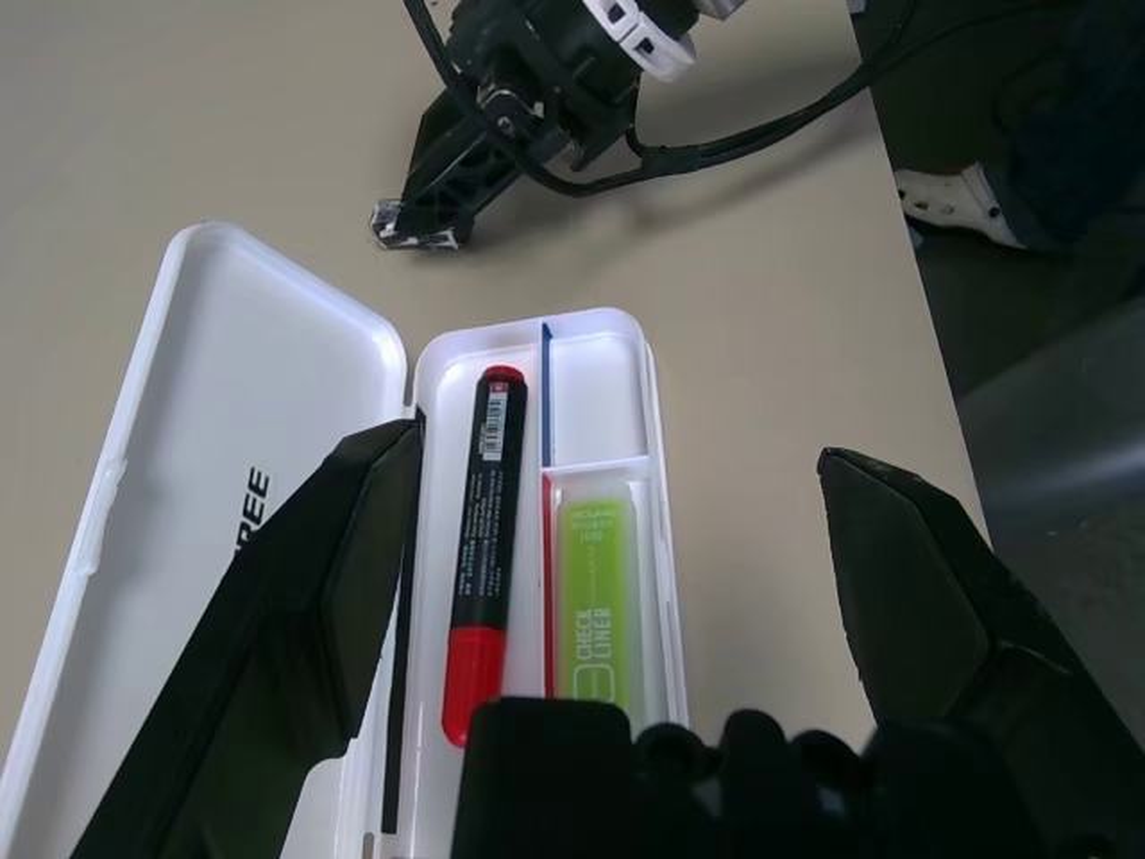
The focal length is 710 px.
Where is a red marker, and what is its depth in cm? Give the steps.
Pixel: (474, 537)
Edge pixels: (459, 554), (512, 560)
Size in the image = √((512 - 459)² + (560 - 554)²) = 53 px
Actual size ≈ 1.6 cm
Depth = focal length · actual size / size in the image = 710 · 1.6 / 53 = 21.4 cm
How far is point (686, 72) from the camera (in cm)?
32.0
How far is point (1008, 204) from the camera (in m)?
1.16
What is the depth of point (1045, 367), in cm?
38.9
